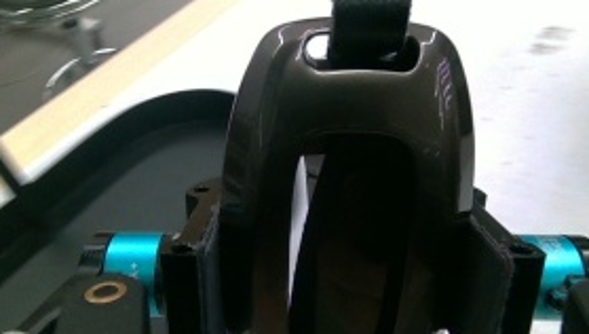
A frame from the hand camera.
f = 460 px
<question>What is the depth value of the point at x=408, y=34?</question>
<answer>Somewhere near 3.1 in.</answer>
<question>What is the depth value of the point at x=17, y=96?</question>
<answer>Somewhere near 58.4 in.</answer>
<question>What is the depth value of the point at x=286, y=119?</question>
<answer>Somewhere near 2.9 in.</answer>
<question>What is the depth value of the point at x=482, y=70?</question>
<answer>Somewhere near 15.1 in.</answer>
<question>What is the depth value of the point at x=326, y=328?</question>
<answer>Somewhere near 3.3 in.</answer>
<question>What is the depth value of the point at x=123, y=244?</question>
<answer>Somewhere near 3.1 in.</answer>
